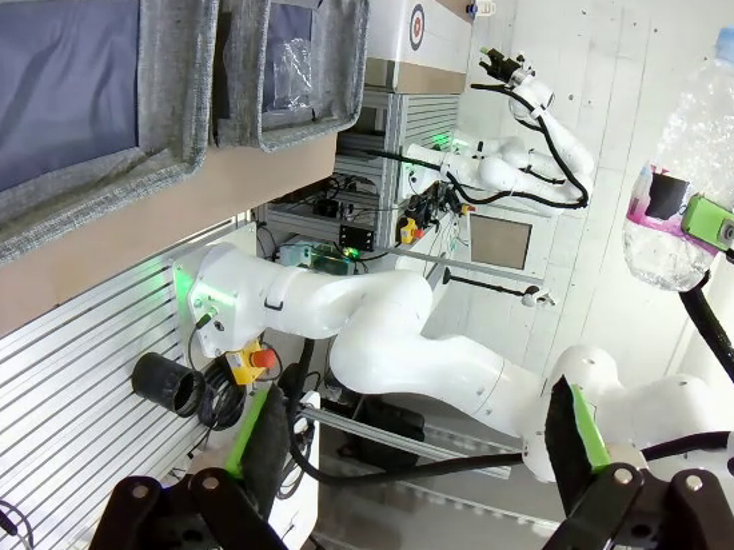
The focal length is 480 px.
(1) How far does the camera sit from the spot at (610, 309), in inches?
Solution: 131.2 in
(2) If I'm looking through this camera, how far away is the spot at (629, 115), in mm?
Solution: 2822 mm
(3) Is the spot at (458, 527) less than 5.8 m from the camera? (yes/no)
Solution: Yes
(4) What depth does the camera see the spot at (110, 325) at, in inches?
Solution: 26.1 in
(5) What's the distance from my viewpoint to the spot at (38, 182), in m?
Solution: 0.354 m
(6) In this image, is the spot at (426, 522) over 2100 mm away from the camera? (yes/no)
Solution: Yes
